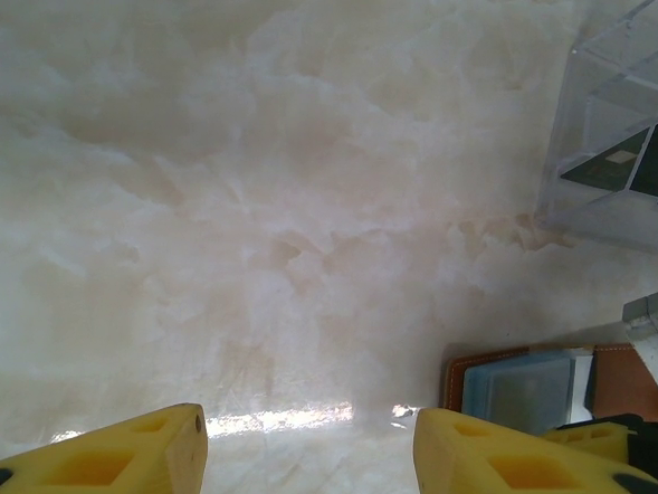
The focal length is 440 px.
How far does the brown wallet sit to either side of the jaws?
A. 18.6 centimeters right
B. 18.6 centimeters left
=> A
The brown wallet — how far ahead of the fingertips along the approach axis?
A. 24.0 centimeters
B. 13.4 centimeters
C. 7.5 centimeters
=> B
